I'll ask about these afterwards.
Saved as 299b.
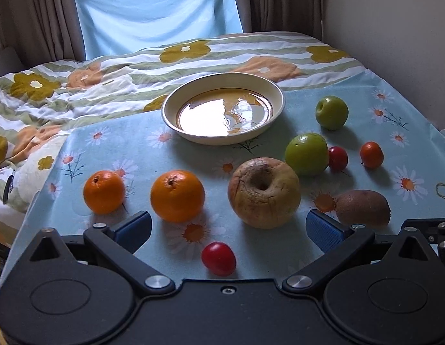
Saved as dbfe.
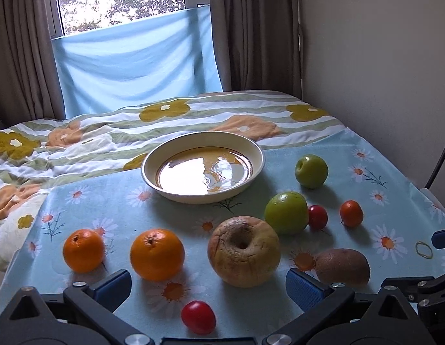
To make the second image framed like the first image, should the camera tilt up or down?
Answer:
down
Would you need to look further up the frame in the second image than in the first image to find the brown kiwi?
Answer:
no
